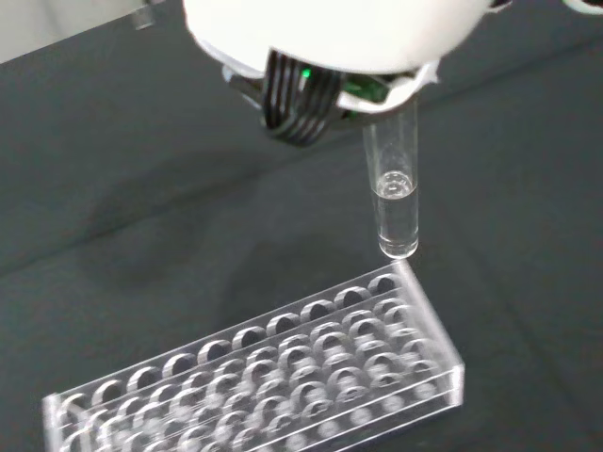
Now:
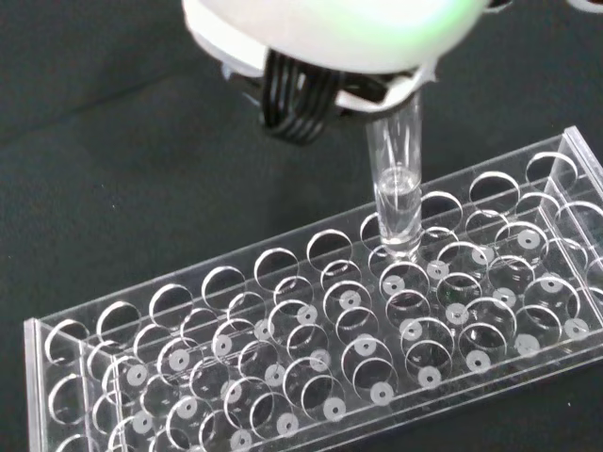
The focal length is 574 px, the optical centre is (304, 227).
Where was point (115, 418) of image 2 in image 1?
out of view
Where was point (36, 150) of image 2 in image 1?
[42, 274]
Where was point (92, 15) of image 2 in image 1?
[84, 170]
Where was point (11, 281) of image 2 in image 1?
[25, 375]
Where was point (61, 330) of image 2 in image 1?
[71, 402]
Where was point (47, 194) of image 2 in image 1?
[51, 308]
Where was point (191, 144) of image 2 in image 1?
[160, 264]
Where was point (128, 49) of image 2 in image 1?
[112, 195]
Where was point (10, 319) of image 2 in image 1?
[24, 404]
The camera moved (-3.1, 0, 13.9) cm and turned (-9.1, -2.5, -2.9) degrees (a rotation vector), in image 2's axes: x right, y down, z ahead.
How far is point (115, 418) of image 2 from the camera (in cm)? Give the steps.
In image 1: out of view, so can't triangulate
Depth by eye ≈ 28.9 cm
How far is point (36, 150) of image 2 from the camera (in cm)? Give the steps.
In image 1: (42, 274)
Lens distortion: small
Without the rotation = (42, 274) rotated by (9.1, 2.5, 2.9) degrees = (72, 170)
Shift in x = 72 - 36 = 36 px
Pixels from centre = 72 - 304 = -232 px
Depth = (focal length × move right - pixels from centre × move ahead) / shift = (574 × (-3.1) - (-232) × 13.9) / 36 = (-1779.4 - (-3224.8)) / 36 = 1445.4 / 36 = 40.2 cm
